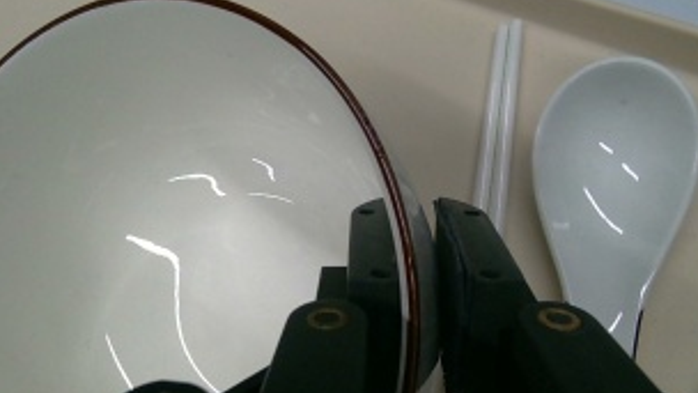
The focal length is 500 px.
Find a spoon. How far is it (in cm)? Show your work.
Position in the image: (621, 132)
Edge pixels: (533, 168), (679, 222)
Apparent size = √((679 − 533)² + (222 − 168)²) = 156 px
Real size ≈ 4.1 cm
Distance = focal length × real size / apparent size = 500 × 4.1 / 156 = 13.1 cm
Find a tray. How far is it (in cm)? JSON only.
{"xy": [398, 10], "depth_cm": 18.1}
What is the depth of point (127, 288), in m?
0.173
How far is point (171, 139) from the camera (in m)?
0.155
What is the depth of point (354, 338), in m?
0.068
